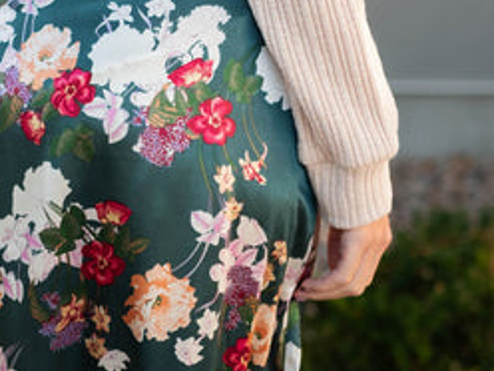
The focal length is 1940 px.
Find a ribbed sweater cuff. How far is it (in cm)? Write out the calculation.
Location: (353, 192)
Edges: (315, 190), (391, 196)
Size in the image = √((391 - 315)² + (196 - 190)²) = 76 px
Real size ≈ 6.6 cm
Distance = focal length × real size / size in the image = 1940 × 6.6 / 76 = 168.5 cm
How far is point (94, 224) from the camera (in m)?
1.671
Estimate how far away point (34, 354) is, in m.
1.735
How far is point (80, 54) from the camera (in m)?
1.652
